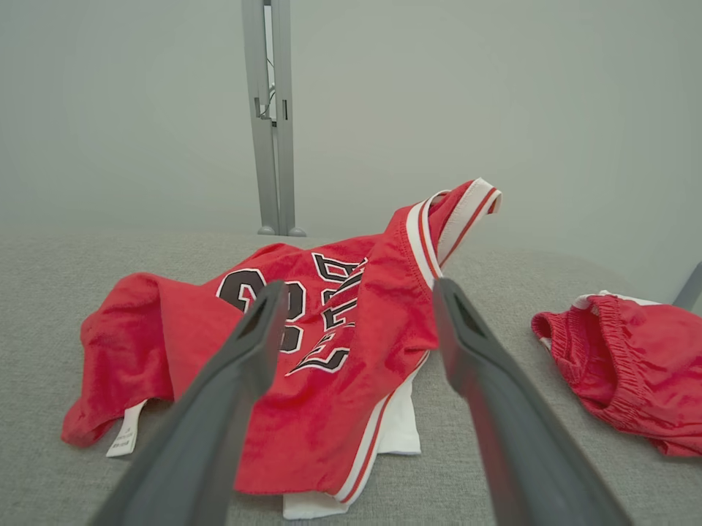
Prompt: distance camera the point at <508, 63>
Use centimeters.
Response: 62.8 centimeters

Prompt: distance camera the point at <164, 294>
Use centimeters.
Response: 23.5 centimeters

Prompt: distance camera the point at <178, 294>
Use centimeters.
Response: 23.9 centimeters

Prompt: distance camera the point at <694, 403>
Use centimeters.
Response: 25.5 centimeters

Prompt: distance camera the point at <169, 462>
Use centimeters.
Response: 5.7 centimeters

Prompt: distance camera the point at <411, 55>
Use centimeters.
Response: 62.6 centimeters

